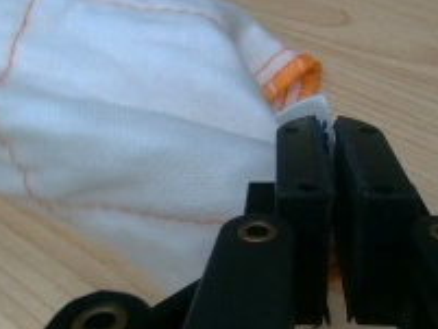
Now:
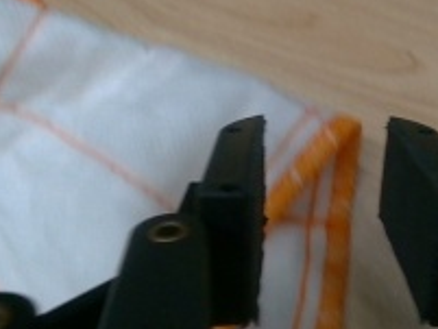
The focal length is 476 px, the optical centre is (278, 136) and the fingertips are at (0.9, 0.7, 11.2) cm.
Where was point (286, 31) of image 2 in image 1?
out of view
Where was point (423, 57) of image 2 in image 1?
[354, 15]
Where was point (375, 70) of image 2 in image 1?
[316, 23]
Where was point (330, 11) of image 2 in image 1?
out of view
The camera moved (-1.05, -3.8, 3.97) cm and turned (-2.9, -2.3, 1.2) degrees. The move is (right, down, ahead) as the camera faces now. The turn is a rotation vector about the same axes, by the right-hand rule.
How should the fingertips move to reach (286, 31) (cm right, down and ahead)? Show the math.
Match in image 1: out of view, so can't triangulate
Depth by eye: about 18.0 cm
Right of the camera = (x - centre x) * depth / focal length = (286 - 278) * 18.0 / 476 = 0.3 cm
Down from the camera = (y - centre y) * depth / focal length = (31 - 136) * 18.0 / 476 = -4.0 cm
From the fingertips = (right, down, depth) - fingertips = (0.3, -4.0, 18.0) - (0.9, 0.7, 11.2) = (-0.6, -4.7, 6.8) cm
Between the fingers? no
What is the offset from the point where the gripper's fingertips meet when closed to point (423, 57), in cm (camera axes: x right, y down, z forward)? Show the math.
Match in image 1: (354, 15)
Lens distortion: small
With the camera's turn undone = (354, 15) rotated by (2.9, 2.3, -1.2) degrees = (372, -14)
Disparity in y = -14 - 57 = -71 px
Pixels from centre = -14 - 136 = -150 px
Depth = (focal length * move down - pixels from centre * move ahead) / disparity = (476 * (-3.8) - (-150) * 3.97) / (-71) = (-1808.8 - (-595.5)) / (-71) = -1213.3 / (-71) = 17.1 cm
Right of the camera = (x - centre x) * depth / focal length = (423 - 278) * 17.1 / 476 = 5.2 cm
Down from the camera = (y - centre y) * depth / focal length = (57 - 136) * 17.1 / 476 = -2.8 cm
From the fingertips = (right, down, depth) - fingertips = (5.2, -2.8, 17.1) - (0.9, 0.7, 11.2) = (4.3, -3.5, 5.9) cm
Between the fingers? no
